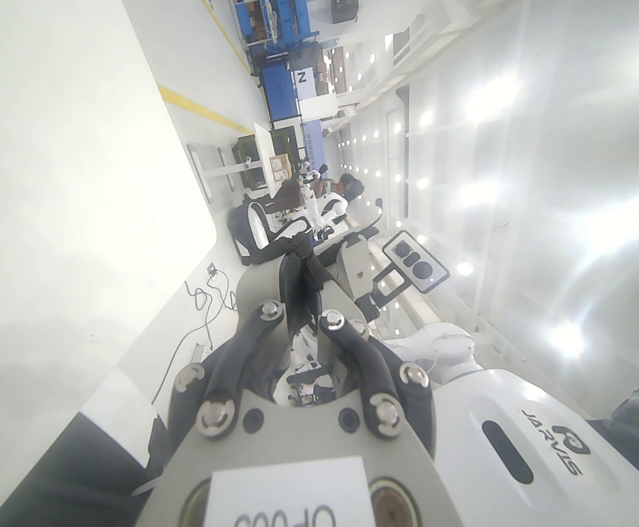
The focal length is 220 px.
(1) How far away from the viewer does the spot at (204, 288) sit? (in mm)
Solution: About 1749 mm.
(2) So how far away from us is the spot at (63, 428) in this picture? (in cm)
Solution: About 21.7 cm.
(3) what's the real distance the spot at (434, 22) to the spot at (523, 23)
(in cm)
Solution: About 188.4 cm.
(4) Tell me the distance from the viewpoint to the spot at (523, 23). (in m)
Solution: About 3.253 m.
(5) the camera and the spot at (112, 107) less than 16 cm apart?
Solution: No.
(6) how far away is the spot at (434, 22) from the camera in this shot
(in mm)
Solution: About 4454 mm.
